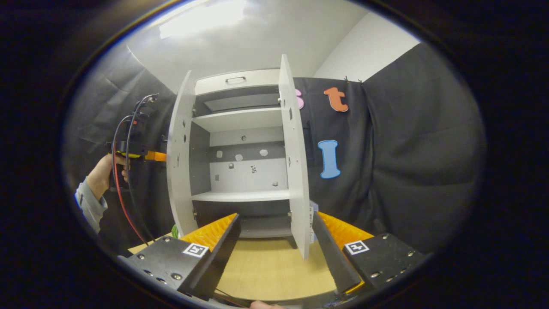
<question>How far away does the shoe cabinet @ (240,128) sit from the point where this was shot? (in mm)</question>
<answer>Approx. 847 millimetres.</answer>
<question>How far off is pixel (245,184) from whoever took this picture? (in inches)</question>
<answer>Approx. 32.4 inches.</answer>
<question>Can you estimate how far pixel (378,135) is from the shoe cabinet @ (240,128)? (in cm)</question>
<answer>Approx. 103.7 centimetres.</answer>
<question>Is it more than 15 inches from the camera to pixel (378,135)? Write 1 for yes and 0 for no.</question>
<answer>1</answer>
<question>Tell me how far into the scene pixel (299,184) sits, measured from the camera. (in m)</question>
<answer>Approx. 0.354 metres.</answer>
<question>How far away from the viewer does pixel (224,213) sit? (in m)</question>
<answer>Approx. 0.791 metres.</answer>
